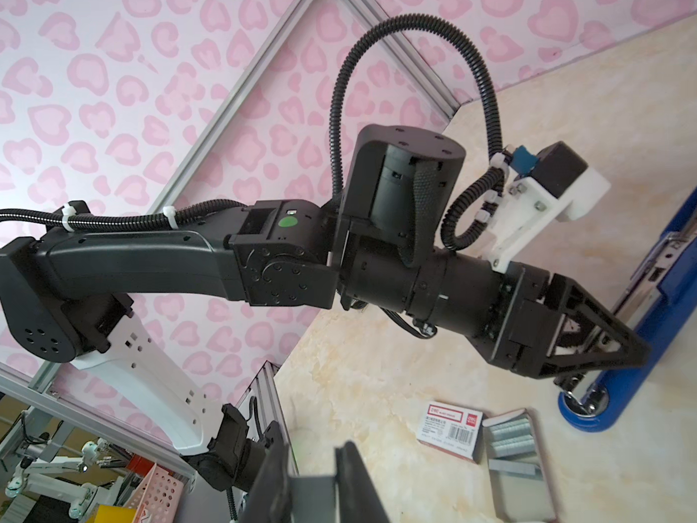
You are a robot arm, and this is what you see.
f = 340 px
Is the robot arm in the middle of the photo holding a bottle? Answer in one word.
No
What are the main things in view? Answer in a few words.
Robot arm, blue stapler, two small box parts, table, heart-patterned wall
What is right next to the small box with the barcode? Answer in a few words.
An open tray holding grey strips
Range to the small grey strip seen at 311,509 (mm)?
79
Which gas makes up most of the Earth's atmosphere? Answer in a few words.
Nitrogen
